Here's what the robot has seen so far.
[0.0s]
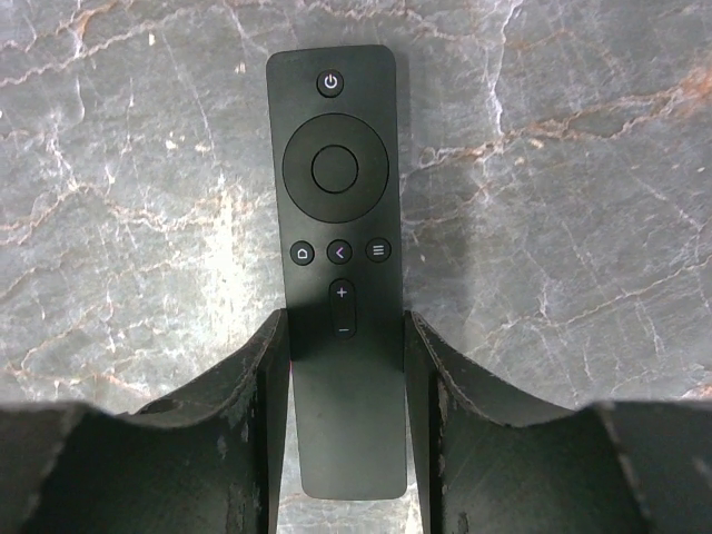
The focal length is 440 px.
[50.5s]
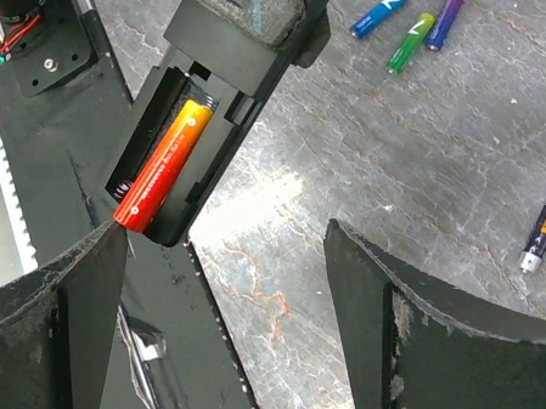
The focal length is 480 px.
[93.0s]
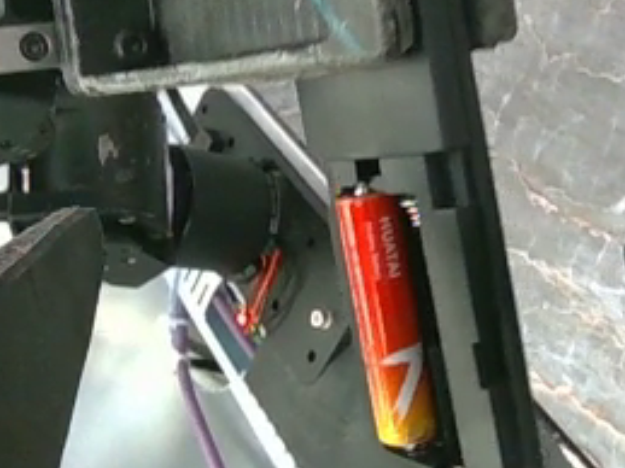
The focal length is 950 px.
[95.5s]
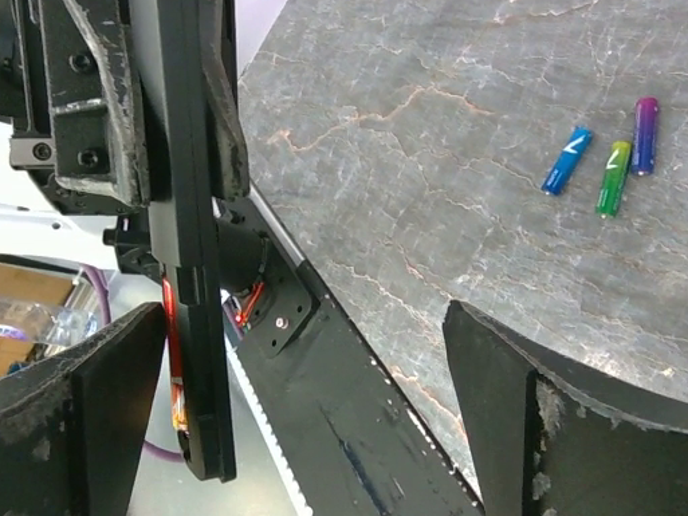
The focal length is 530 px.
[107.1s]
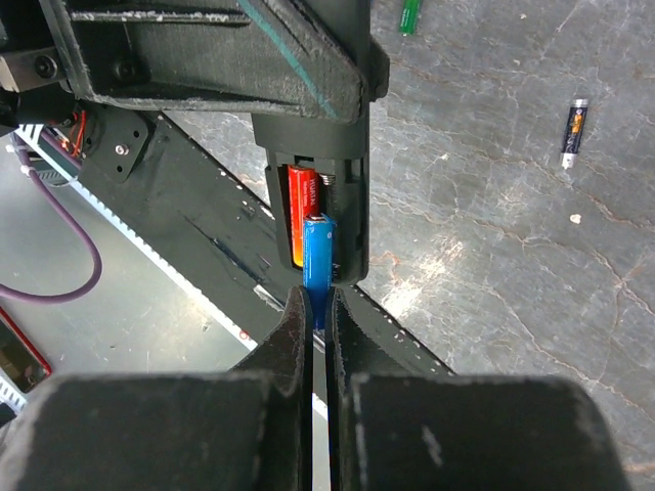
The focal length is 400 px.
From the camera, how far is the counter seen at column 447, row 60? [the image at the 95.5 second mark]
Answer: 16.3 in
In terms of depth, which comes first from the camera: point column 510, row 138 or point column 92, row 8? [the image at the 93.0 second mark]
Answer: point column 92, row 8
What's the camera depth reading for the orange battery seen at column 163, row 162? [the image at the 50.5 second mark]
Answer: 5.5 in
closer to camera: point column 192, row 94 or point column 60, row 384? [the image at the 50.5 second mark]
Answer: point column 60, row 384
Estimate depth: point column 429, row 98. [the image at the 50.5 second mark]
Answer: 11.8 in
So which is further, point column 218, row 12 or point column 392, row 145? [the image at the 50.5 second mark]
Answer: point column 392, row 145
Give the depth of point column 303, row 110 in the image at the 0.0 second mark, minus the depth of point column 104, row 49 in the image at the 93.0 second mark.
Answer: -2.3 in
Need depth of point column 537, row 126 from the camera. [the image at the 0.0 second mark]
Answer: 5.4 in
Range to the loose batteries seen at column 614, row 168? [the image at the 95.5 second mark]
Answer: 11.7 in
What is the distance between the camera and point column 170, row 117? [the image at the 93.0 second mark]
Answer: 23.3 in
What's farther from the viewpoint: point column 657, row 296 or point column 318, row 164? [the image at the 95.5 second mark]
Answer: point column 318, row 164
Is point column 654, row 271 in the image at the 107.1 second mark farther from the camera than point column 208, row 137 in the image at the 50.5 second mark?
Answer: yes
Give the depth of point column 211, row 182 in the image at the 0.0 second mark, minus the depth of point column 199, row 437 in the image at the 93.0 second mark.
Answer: -14.8 in
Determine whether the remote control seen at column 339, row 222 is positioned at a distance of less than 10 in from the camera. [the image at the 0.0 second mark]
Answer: yes
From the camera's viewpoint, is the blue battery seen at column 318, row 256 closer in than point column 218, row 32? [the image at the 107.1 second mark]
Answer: no
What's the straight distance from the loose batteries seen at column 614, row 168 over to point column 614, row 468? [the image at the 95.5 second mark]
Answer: 10.5 in
